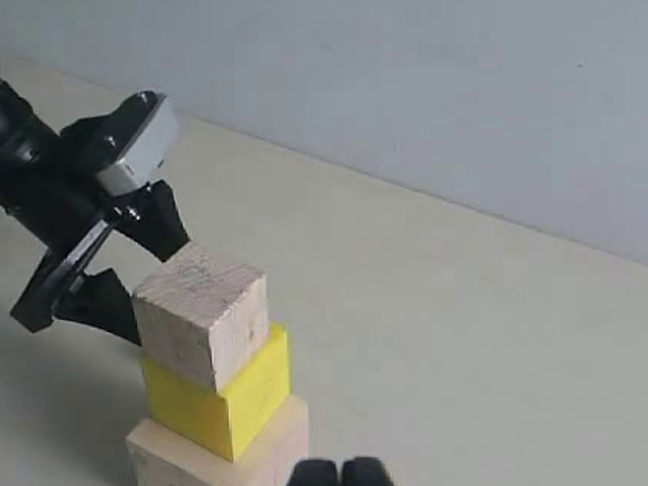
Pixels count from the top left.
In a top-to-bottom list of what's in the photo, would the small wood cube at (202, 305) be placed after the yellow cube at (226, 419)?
No
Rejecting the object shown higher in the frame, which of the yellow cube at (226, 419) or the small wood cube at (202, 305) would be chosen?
The yellow cube
